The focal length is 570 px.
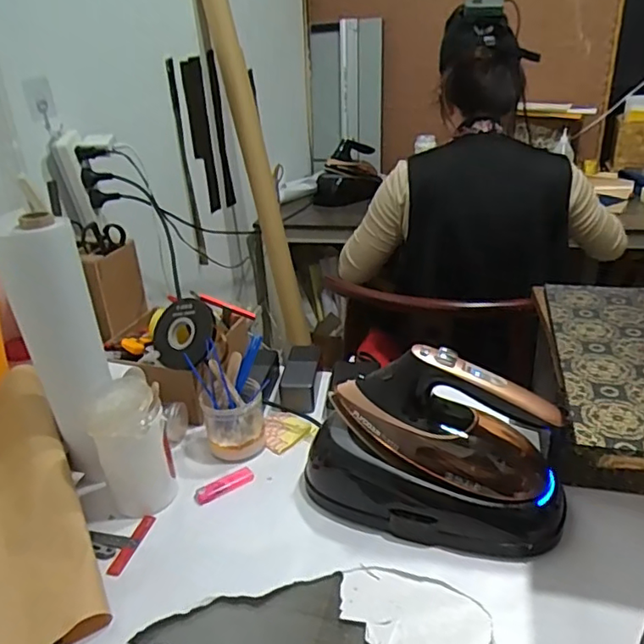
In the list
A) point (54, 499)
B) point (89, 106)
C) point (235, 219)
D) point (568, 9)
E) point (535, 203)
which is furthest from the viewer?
point (568, 9)

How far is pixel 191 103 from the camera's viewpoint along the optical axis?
52.90 inches

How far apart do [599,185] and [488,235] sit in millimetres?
901

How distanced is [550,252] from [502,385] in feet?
2.27

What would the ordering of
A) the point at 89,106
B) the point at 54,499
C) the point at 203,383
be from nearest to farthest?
the point at 54,499 < the point at 203,383 < the point at 89,106

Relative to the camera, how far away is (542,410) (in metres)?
0.61

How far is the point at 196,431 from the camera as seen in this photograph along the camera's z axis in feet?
2.81

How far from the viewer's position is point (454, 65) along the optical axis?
1.16 metres

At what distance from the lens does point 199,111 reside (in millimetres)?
1386

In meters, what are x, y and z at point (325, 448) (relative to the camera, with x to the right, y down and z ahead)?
(0.005, 0.155, 0.698)

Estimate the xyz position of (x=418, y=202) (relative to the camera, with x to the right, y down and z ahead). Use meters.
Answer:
(0.207, -0.256, 1.226)

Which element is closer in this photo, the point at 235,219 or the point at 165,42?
the point at 165,42

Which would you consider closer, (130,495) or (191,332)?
(130,495)

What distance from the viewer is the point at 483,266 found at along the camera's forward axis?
1.18m

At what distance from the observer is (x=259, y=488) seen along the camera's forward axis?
28.99 inches

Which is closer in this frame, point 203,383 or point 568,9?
point 203,383

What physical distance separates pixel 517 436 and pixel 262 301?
1.32 meters

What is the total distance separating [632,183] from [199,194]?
136.7 centimetres

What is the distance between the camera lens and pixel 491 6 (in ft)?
3.69

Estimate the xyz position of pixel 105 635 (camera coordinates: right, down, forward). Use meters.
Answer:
(-0.212, 0.308, 0.560)

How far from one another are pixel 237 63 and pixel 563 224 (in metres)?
0.84

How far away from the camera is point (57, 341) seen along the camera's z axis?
664mm

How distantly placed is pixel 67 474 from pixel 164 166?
79.3 cm
